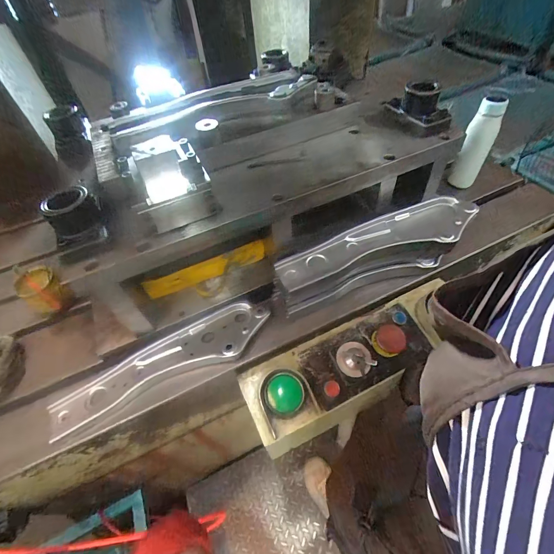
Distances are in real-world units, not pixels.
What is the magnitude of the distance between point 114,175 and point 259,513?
1139mm

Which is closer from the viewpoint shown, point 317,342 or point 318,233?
point 317,342

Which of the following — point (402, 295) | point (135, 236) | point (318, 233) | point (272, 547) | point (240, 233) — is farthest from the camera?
point (272, 547)

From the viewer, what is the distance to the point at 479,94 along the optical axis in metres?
2.198

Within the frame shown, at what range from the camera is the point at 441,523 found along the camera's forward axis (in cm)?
24.0

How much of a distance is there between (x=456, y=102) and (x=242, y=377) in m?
2.619

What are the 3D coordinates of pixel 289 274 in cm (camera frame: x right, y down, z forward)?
(2.5, -0.6, 60.2)

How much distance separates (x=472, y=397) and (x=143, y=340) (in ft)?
1.890

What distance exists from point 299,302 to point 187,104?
0.472 metres

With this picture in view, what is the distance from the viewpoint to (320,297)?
648 millimetres

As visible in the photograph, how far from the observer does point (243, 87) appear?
0.681 m

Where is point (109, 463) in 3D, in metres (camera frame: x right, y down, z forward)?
(-0.346, 0.386, 0.638)

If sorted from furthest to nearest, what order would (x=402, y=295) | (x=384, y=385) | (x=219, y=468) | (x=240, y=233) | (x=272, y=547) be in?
(x=219, y=468)
(x=272, y=547)
(x=402, y=295)
(x=384, y=385)
(x=240, y=233)

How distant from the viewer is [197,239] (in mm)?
508

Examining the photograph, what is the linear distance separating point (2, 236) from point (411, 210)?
107.8 centimetres

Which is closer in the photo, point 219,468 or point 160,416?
point 160,416

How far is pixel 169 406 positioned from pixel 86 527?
57.7 centimetres

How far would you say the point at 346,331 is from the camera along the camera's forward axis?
643 millimetres

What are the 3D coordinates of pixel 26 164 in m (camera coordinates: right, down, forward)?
(-0.717, -0.322, 0.881)

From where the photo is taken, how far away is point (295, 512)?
106.0 centimetres

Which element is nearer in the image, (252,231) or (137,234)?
(137,234)

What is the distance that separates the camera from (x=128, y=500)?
0.840m

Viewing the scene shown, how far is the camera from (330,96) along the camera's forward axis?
2.072 feet
